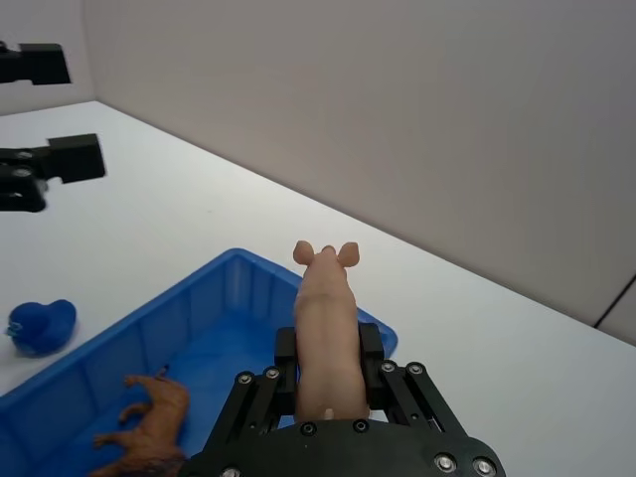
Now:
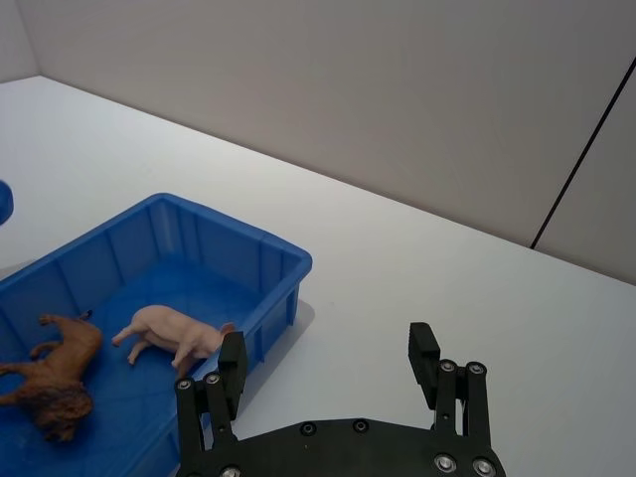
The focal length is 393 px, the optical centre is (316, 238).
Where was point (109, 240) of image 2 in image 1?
[188, 297]
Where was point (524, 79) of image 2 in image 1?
[606, 161]
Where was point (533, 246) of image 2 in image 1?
[595, 326]
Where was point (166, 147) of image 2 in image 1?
[222, 186]
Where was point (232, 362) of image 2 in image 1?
on the gripper
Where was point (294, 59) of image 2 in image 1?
[363, 114]
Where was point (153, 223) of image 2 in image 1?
[226, 278]
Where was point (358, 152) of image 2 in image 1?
[418, 210]
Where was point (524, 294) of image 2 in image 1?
[595, 379]
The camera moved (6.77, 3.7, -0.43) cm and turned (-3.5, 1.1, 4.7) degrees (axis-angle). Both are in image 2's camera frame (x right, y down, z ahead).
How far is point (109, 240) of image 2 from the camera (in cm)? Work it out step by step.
Same point in image 1: (188, 297)
Lens distortion: small
Without the rotation = (188, 297) rotated by (3.5, -1.1, -4.7) degrees = (185, 284)
Shift in x = 185 - 109 = 76 px
Pixels from centre = 185 - 316 = -131 px
Depth = (focal length × move right - pixels from centre × move ahead) / shift = (393 × 6.77 - (-131) × (-0.43)) / 76 = (2660.61 - 56.33) / 76 = 2604.28 / 76 = 34.3 cm
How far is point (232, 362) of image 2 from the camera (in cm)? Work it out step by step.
Same point in image 1: it moves with the camera, so can't triangulate
Depth by eye ≈ 15.2 cm
